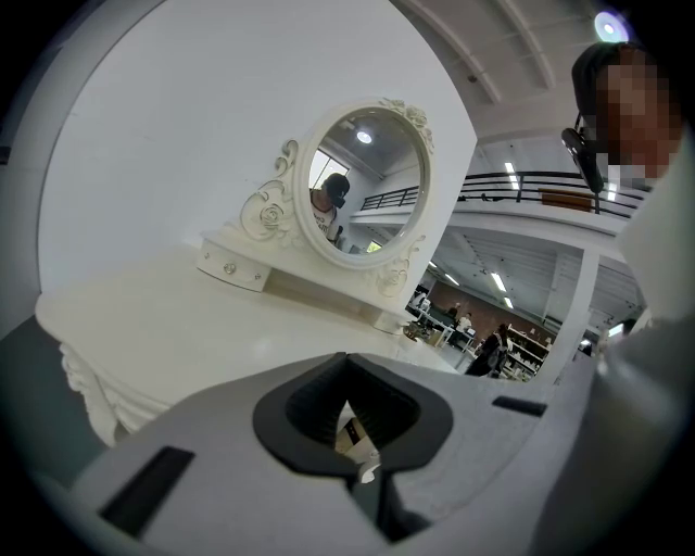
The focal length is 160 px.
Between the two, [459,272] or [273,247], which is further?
[459,272]

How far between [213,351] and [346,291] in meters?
0.361

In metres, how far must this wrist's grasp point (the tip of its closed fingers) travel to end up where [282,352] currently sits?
0.188

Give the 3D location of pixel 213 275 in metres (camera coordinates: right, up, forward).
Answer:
(-0.300, 0.000, 0.310)

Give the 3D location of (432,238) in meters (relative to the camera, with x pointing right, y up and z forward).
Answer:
(0.403, 0.173, 0.700)

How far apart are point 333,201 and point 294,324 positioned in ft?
1.247

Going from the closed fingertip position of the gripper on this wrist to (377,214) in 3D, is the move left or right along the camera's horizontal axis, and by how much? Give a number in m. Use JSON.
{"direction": "right", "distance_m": 0.105}

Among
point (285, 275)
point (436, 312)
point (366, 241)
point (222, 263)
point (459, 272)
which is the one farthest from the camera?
point (436, 312)

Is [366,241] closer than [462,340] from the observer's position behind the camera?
Yes

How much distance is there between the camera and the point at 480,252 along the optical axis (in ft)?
10.873

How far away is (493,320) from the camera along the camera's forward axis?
3.928m

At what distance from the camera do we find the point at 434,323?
15.852 ft

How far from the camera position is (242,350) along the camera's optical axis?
0.200m

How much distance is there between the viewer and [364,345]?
40.0cm

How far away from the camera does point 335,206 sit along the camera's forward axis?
497 millimetres

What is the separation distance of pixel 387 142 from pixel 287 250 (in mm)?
525

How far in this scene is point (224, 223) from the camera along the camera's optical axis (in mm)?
376

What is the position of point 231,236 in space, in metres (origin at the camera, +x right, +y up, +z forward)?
(-0.315, 0.108, 0.390)

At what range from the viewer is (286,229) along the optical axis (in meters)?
0.448

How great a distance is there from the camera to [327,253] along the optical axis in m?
0.510

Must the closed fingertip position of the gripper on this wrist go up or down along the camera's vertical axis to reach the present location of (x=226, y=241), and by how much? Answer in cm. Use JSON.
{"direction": "up", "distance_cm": 13.0}

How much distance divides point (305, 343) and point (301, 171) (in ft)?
1.447

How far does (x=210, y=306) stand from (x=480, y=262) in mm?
4963

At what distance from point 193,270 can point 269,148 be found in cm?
37.3

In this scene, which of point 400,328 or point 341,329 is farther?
point 400,328

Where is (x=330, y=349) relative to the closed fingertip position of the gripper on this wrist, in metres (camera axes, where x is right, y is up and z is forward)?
(-0.040, -0.099, 0.208)

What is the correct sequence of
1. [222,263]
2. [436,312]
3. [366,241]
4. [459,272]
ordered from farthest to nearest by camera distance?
[436,312] → [459,272] → [366,241] → [222,263]
